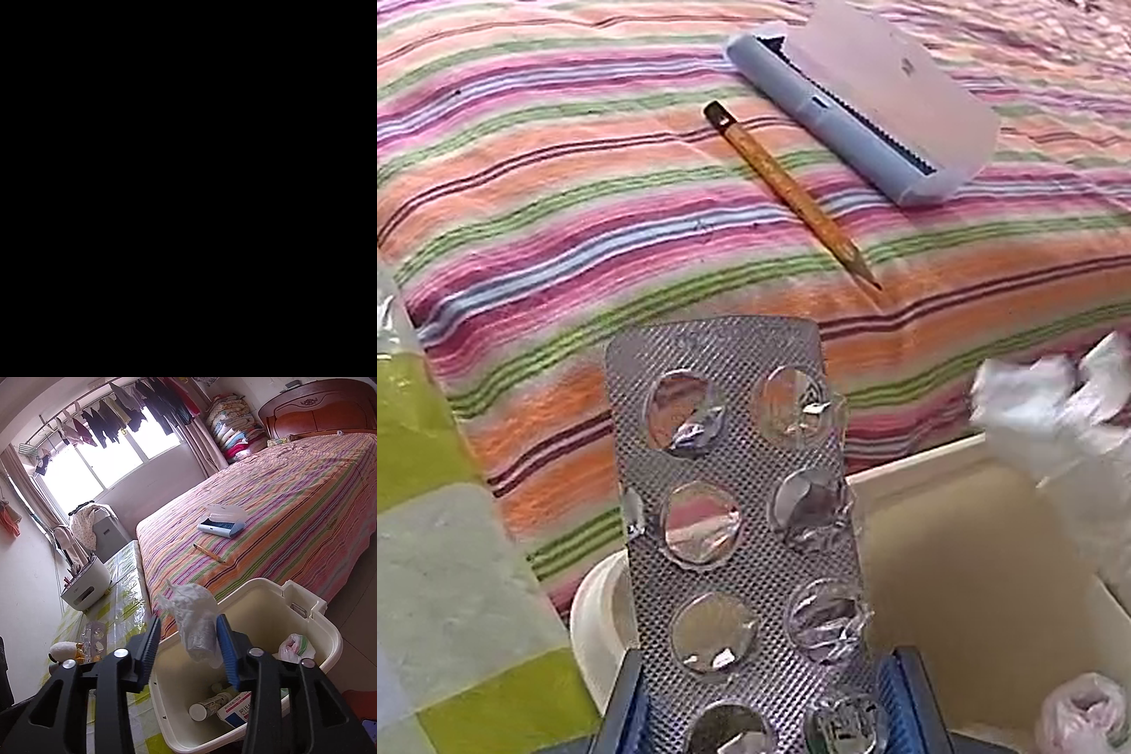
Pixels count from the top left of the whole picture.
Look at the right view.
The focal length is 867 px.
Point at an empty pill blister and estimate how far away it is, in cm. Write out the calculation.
Location: (746, 589)
Edge pixels: (641, 659), (868, 633)
Apparent span = sqrt((868 - 641)^2 + (659 - 633)^2) = 228 px
Actual span ≈ 3.0 cm
Depth = focal length * actual span / apparent span = 867 * 3.0 / 228 = 11.4 cm
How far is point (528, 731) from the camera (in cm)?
19.3
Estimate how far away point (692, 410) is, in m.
0.116
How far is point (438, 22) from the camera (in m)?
0.416
